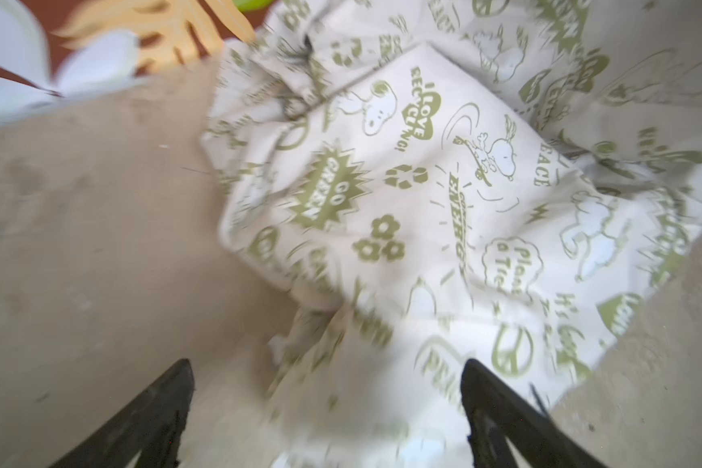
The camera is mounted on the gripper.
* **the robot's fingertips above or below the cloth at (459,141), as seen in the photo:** below
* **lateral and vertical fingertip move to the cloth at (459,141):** 0.100 m right, 0.046 m up
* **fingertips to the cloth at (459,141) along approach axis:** 0.146 m
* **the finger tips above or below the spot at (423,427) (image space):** above
